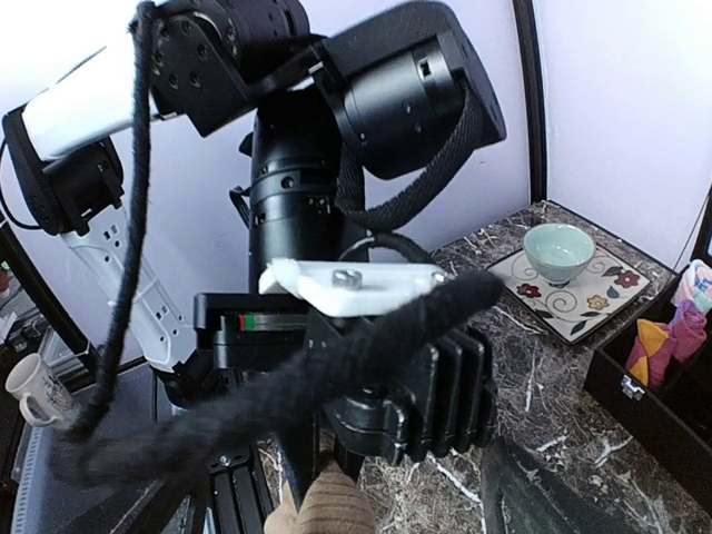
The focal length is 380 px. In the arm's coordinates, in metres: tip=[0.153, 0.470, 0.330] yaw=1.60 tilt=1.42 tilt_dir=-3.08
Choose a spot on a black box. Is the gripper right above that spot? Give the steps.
Black box: pixel (663, 412)
Spot straight below the gripper: (377, 513)
Offset right in the picture: about 0.266 m
Offset up in the picture: about 0.093 m
Picture right, in the arm's axes = (cos(yaw), sin(yaw)) = (cos(1.60), sin(1.60)) = (-0.029, 1.000)
Picture up, in the arm's axes = (-sin(yaw), cos(yaw)) = (-1.000, -0.029)
Move = offset right * picture right + offset up * picture up = 0.266 * (-0.029, 1.000) + 0.093 * (-1.000, -0.029) = (-0.101, 0.263) m
New position = tip + move = (0.153, 0.470) + (-0.101, 0.263) = (0.052, 0.733) m
Length of the move = sqrt((-0.101)^2 + 0.263^2) = 0.282 m
Lined up (within 0.02 m)? 0.282 >= 0.02, so no
